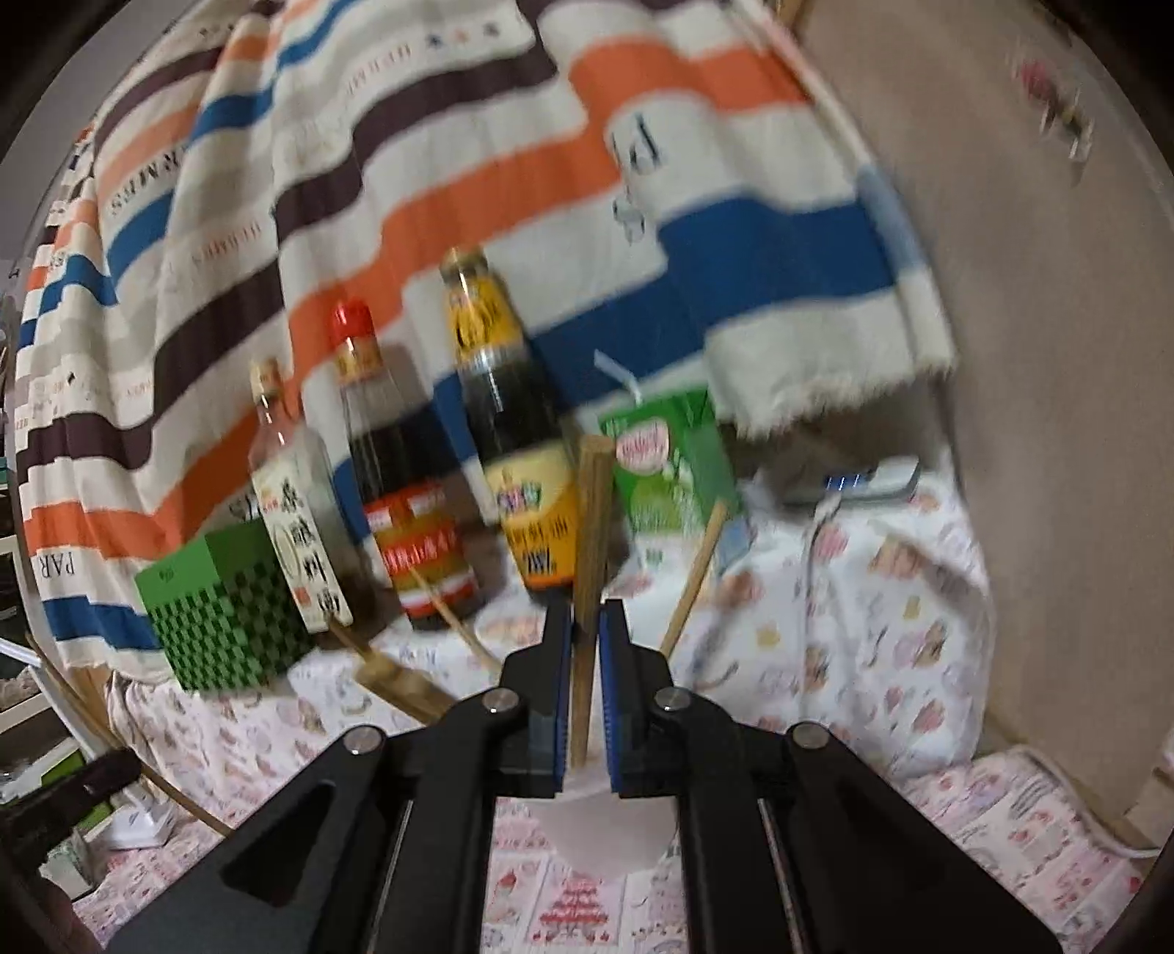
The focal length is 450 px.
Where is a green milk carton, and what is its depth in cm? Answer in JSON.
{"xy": [674, 468], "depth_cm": 24.8}
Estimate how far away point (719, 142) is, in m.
0.174
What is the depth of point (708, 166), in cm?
17.5
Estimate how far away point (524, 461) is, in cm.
26.4
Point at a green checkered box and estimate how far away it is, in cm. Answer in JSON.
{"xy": [218, 601], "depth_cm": 25.9}
